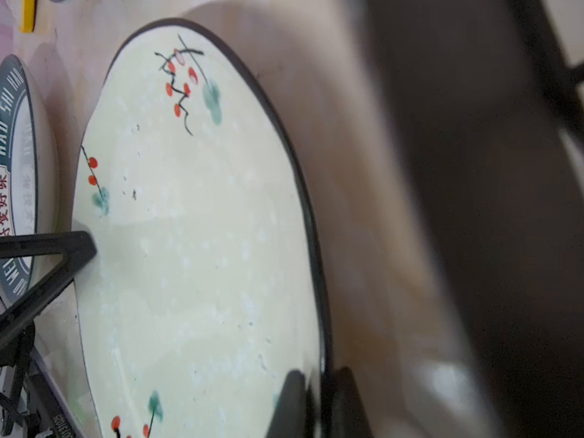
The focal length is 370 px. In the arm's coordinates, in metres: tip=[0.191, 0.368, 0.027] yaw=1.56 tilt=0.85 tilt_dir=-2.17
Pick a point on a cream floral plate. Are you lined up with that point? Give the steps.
Cream floral plate: at (202, 297)
Going straight down, the gripper lands at: (352, 361)
Gap right in the image ≈ -0.070 m
Gap up in the image ≈ 0.003 m
Image right, in the arm's axes = (cos(yaw), sin(yaw)) = (cos(1.56), sin(1.56)) = (0.011, 1.000)
Image up, in the arm's axes = (-sin(yaw), cos(yaw)) = (-1.000, 0.011)
Move = gap right × image right + gap up × image up = -0.070 × (0.011, 1.000) + 0.003 × (-1.000, 0.011) = (-0.004, -0.070) m
Goal = tip + move = (0.191, 0.368) + (-0.004, -0.070) = (0.187, 0.298) m
Distance to move = √((-0.004)² + (-0.070)²) = 0.070 m
Lined up (within 0.02 m)? 0.070 ≥ 0.02, so no
